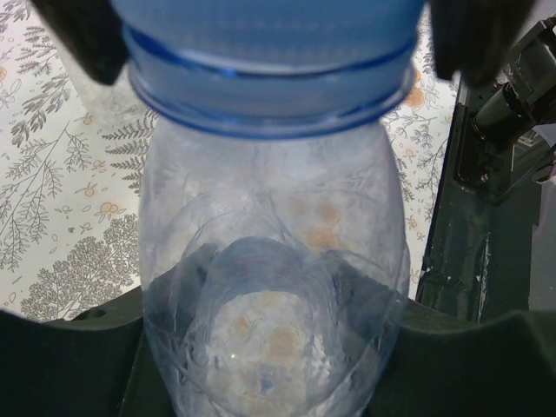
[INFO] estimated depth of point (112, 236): 0.327 metres
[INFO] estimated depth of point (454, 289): 0.363 metres
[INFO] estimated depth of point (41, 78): 0.384 metres
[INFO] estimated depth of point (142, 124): 0.380 metres
